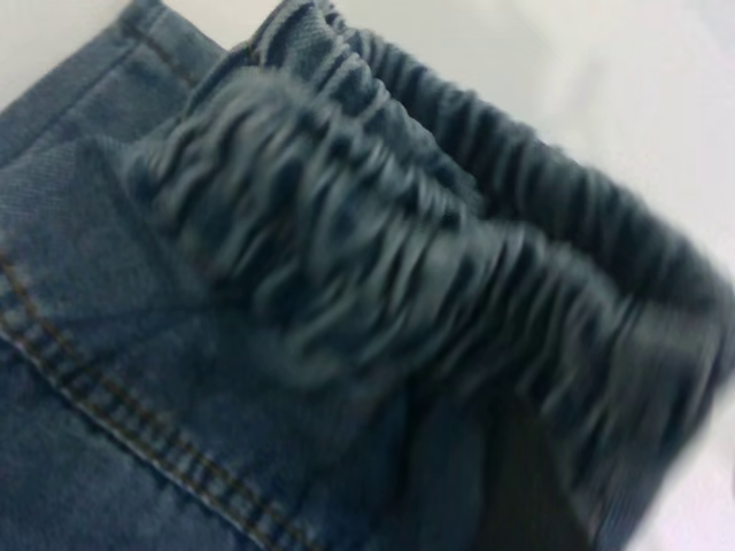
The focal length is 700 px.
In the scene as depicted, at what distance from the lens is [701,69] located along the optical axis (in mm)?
328

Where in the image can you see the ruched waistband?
(379, 254)
